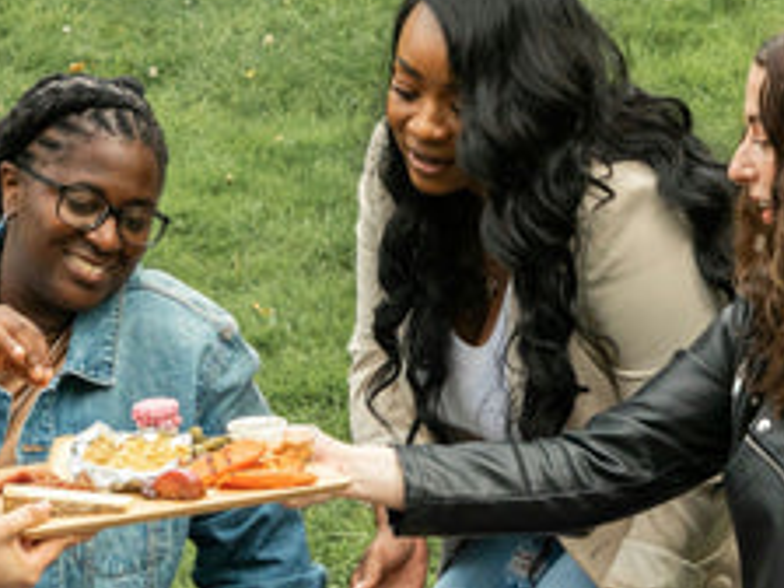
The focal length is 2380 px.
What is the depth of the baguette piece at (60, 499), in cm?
487.5
